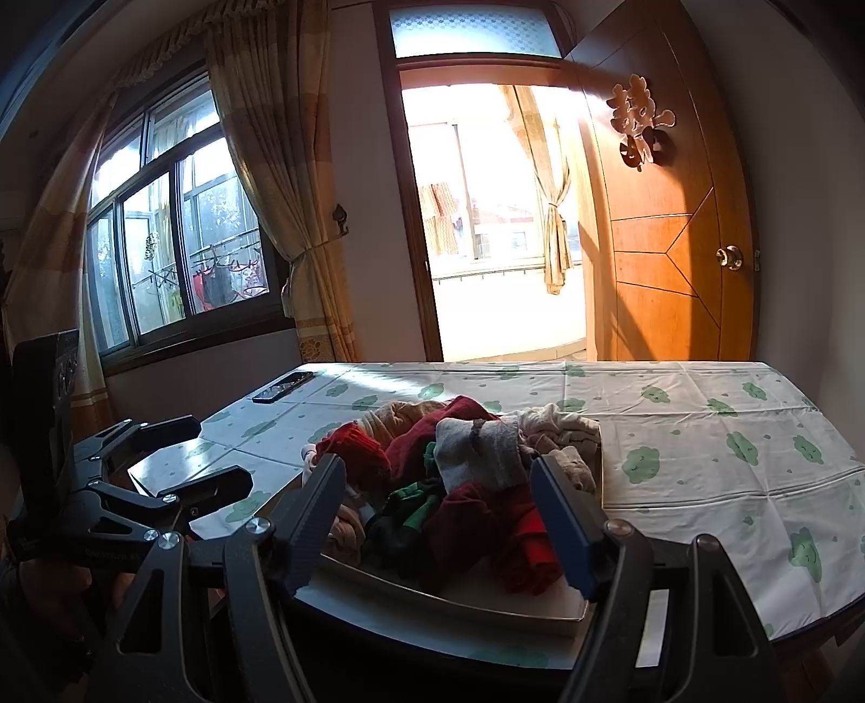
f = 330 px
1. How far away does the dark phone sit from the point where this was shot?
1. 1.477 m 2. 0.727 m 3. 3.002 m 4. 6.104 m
2. 0.727 m
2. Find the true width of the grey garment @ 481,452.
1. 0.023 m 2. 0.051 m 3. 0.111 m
2. 0.051 m
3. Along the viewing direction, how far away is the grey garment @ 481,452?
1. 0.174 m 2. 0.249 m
2. 0.249 m
